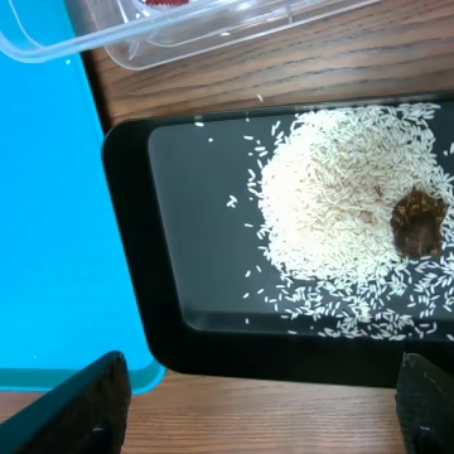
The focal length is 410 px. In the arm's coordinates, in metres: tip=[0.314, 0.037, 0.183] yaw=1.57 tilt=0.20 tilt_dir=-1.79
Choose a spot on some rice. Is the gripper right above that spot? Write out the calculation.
Rice: pixel (341, 227)
Where the gripper would land: (319, 174)
Offset right in the picture ≈ 0.016 m
Offset up in the picture ≈ -0.035 m
Picture right, in the arm's axes = (cos(yaw), sin(yaw)) = (cos(1.57), sin(1.57)) = (0.001, 1.000)
Picture up, in the arm's axes = (-sin(yaw), cos(yaw)) = (-1.000, 0.001)
Move = offset right × picture right + offset up × picture up = 0.016 × (0.001, 1.000) + (-0.035) × (-1.000, 0.001) = (0.035, 0.016) m
Goal = tip + move = (0.314, 0.037) + (0.035, 0.016) = (0.349, 0.053) m
Length of the move = √(0.035² + 0.016²) = 0.038 m
Lined up (within 0.02 m)? 0.038 ≥ 0.02, so no
